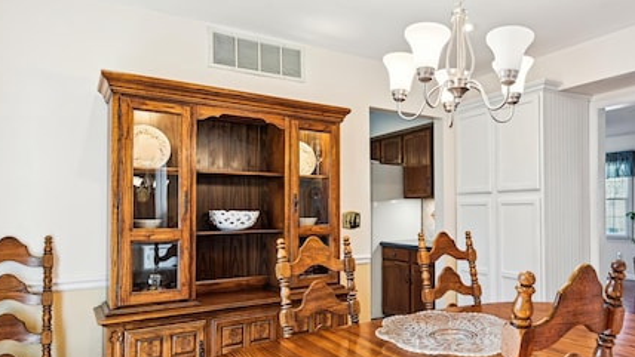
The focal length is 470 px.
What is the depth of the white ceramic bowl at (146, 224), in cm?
254.6
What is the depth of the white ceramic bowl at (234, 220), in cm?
299.6
